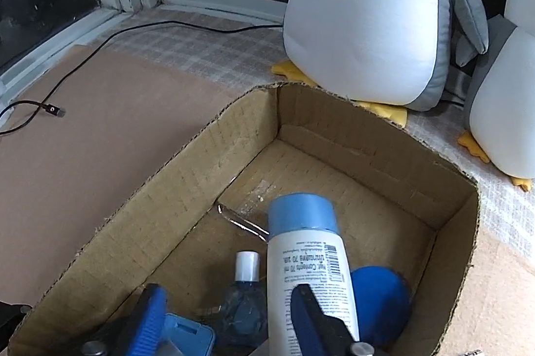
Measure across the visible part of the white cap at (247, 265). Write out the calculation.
Actual size ≈ 1.8 cm
Edges: (246, 281), (248, 251)
Size in pixels = √((248 − 246)² + (281 − 251)²) = 30 px
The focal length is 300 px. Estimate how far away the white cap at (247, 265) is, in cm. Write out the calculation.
Distance from the camera = focal length × actual size / size in pixels = 300 × 1.8 / 30 = 18.0 cm
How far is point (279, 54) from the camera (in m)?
0.33
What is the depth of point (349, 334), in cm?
8.1
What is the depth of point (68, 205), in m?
0.24
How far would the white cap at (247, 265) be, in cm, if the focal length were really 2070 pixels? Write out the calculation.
Distance from the camera = focal length × actual size / size in pixels = 2070 × 1.8 / 30 = 124.2 cm
